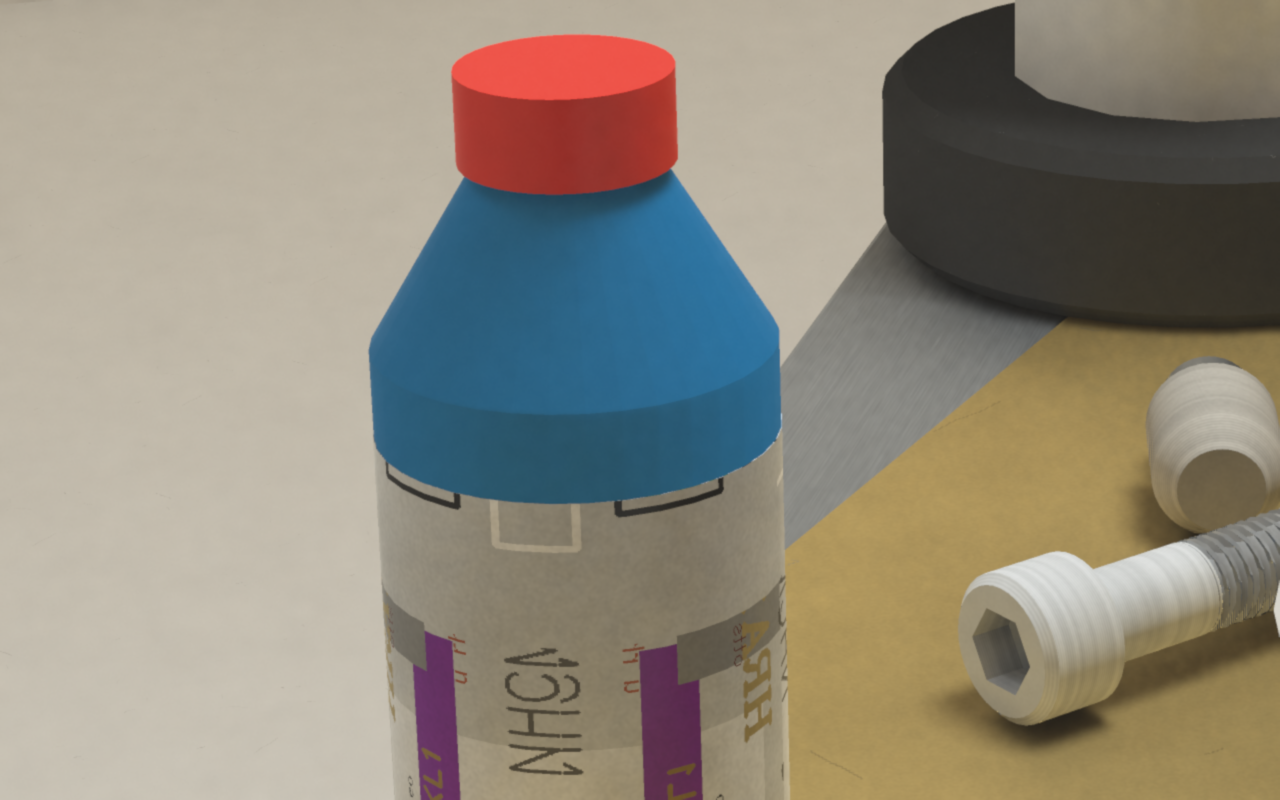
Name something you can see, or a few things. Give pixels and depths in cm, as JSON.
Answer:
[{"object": "plug", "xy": [1213, 445], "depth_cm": 71.3}]

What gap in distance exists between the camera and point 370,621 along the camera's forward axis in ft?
7.395

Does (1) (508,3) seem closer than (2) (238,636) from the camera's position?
No

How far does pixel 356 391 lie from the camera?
8.448ft

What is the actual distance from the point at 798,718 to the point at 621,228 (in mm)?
135

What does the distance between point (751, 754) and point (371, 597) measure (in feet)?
5.623

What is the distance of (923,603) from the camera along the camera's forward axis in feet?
2.310

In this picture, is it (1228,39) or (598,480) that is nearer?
(598,480)

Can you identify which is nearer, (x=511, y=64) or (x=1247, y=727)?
(x=511, y=64)

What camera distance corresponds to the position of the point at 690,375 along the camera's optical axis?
0.553 metres

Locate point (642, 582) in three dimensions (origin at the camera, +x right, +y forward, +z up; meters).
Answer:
(0.000, 0.558, -0.024)

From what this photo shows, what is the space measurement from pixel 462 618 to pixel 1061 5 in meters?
0.314

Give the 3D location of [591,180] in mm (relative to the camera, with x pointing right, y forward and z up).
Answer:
(-6, 551, 29)

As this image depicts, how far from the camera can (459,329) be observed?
1.820 feet

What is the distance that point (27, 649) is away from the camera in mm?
2234

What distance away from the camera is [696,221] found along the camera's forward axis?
22.23 inches

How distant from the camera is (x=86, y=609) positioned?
2.281 metres

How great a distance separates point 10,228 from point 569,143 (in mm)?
2378
